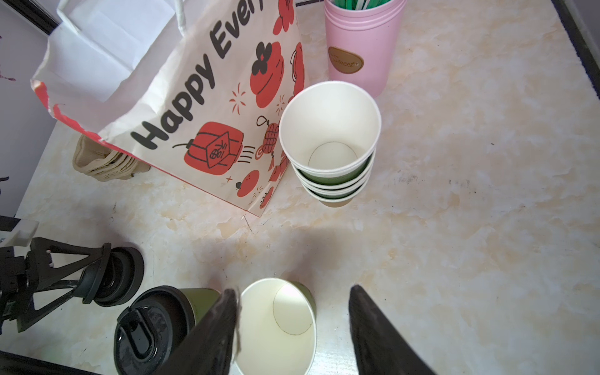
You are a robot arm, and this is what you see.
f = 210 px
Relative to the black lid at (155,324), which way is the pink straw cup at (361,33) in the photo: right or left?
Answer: right
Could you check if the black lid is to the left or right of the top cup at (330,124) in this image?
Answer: left
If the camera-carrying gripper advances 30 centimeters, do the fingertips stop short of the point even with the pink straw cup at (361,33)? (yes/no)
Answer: no
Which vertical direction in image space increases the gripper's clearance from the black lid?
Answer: up
